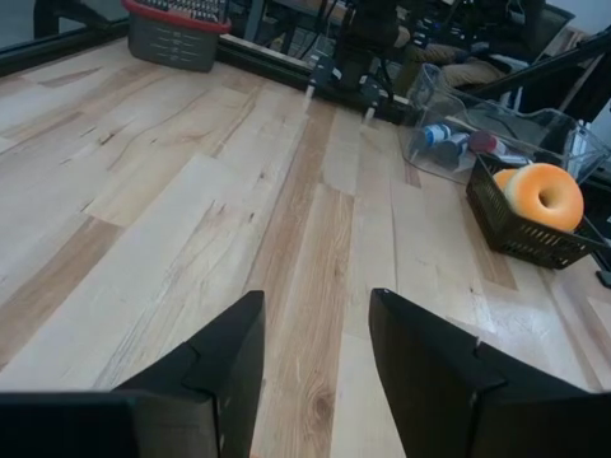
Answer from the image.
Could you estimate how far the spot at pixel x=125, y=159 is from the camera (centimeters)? Its depth is about 38 centimeters.
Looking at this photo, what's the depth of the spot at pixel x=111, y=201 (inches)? It's 13 inches away.
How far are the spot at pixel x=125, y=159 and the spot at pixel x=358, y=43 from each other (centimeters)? 44 centimeters or so.
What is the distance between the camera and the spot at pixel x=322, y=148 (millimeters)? The depth is 541 millimeters.
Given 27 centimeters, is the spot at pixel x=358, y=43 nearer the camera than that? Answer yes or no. no
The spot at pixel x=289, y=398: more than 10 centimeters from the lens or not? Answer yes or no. yes
